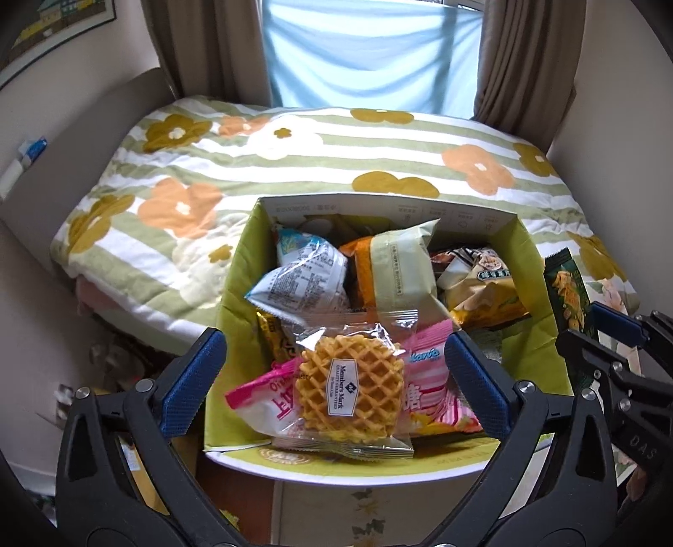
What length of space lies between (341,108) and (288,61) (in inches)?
15.27

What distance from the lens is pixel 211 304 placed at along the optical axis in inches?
20.49

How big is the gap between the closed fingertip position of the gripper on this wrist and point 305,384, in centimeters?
7.7

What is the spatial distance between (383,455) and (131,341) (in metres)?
1.218

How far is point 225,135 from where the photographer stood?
90.6cm

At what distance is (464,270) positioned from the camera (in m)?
0.230

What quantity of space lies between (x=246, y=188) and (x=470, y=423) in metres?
0.774

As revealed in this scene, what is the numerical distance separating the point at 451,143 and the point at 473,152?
0.094 metres

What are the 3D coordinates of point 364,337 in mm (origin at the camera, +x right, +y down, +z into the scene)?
(21, 60, 190)

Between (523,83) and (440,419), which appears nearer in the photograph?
(440,419)

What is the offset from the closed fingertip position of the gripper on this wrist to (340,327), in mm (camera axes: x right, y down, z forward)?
(3, 20, 71)

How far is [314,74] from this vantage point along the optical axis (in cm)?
104.0

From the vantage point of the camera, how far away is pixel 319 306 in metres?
0.217

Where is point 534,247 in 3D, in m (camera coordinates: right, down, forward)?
(0.222, -0.013, 0.230)

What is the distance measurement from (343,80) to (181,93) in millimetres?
829

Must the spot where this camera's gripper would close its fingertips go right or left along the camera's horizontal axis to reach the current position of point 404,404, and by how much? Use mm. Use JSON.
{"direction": "right", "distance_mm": 50}

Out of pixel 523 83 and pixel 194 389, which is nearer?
pixel 194 389

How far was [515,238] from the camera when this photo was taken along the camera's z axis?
0.254 m

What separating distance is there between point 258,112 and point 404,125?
0.678 m

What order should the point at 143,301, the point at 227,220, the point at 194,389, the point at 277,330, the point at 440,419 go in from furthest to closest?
1. the point at 227,220
2. the point at 143,301
3. the point at 277,330
4. the point at 440,419
5. the point at 194,389

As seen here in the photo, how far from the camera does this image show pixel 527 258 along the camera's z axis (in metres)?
0.237

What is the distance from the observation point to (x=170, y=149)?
0.777m

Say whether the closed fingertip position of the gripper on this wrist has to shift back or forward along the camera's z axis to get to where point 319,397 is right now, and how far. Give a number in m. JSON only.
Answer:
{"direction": "forward", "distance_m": 0.039}

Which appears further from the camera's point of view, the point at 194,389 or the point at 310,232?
the point at 310,232

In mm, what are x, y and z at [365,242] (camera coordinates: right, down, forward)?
(27, -15, 237)

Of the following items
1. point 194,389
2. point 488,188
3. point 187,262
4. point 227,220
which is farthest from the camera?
point 488,188

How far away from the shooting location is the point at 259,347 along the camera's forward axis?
0.780 feet
